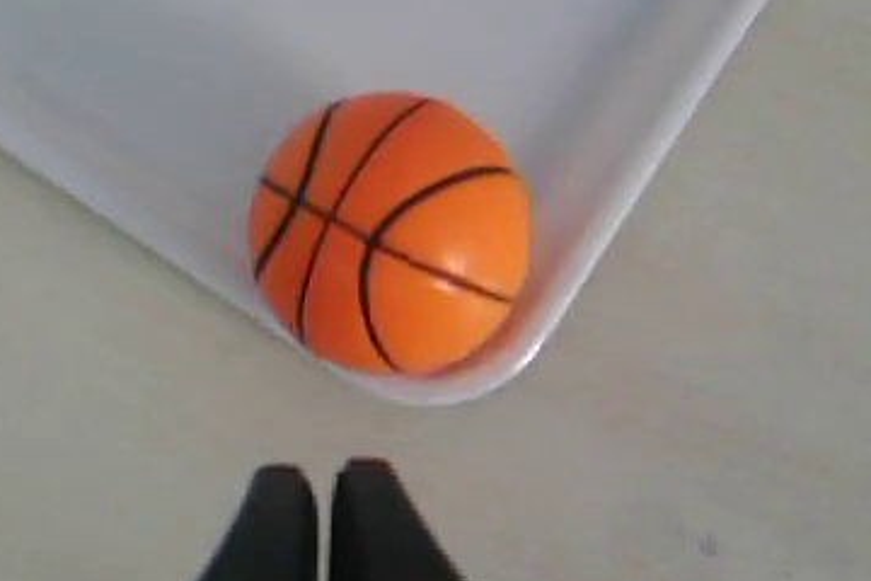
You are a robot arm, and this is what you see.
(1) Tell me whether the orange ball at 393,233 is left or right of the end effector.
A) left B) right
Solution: B
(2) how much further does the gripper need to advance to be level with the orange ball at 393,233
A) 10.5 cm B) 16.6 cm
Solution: A
